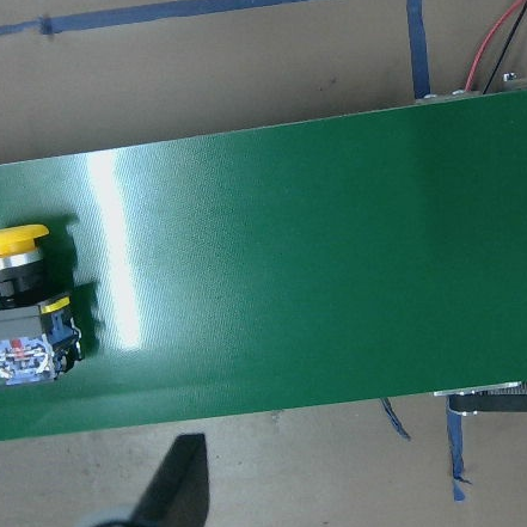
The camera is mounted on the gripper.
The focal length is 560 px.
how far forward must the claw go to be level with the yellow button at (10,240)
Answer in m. 0.130
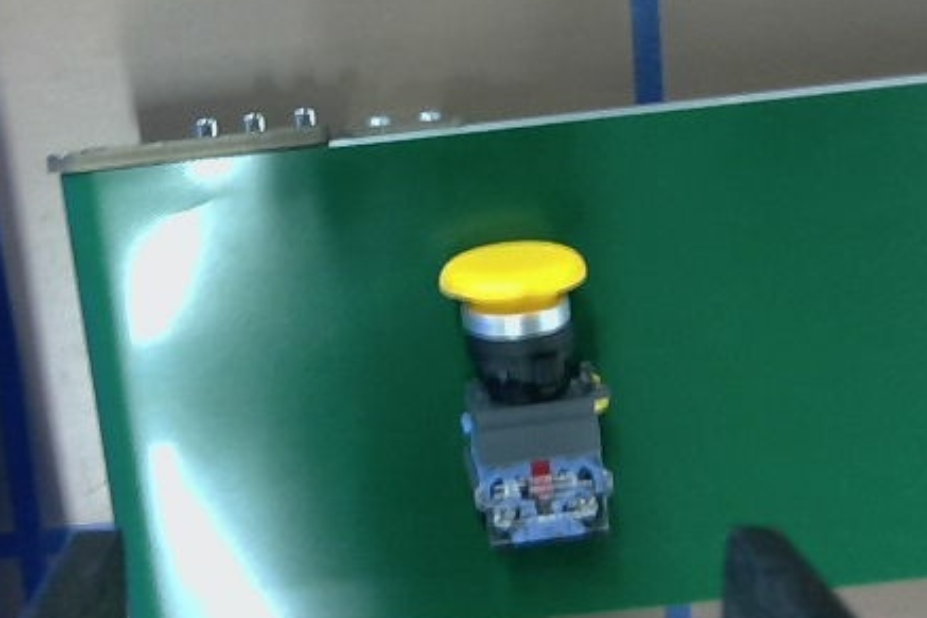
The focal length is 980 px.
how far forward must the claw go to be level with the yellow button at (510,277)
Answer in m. 0.116
